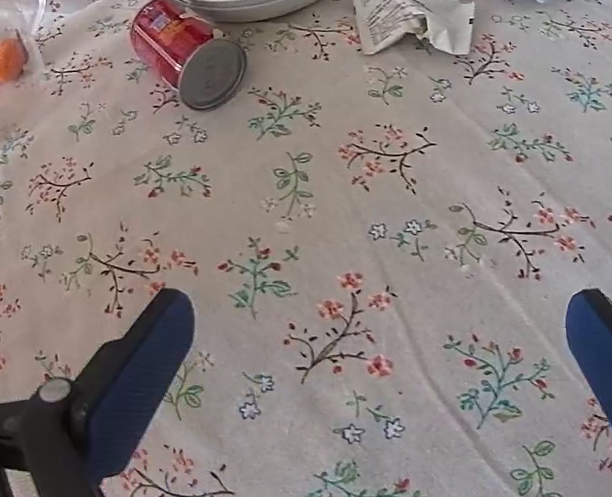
- Estimate how far from the lens the surface at (139, 90) is. (Unit: mm) A rough figure will do. Answer in JSON.
- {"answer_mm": 298}
- How far does the surface at (196, 23) lie from the point of view of this shot, in mm? A rough figure will do. Answer in JSON.
- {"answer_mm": 250}
- Where along the depth axis is the surface at (222, 361), counting from the camera, in mm? A rough figure will do. Answer in JSON.
- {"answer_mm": 208}
- Tell me the distance between the camera and the surface at (238, 19). (Unit: mm) A rough figure will do. Answer in JSON.
- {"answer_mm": 305}
- I'd like to know the distance between the surface at (238, 19) and the surface at (379, 276). (Unit: mm) A rough figure will do. Answer in JSON.
- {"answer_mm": 223}
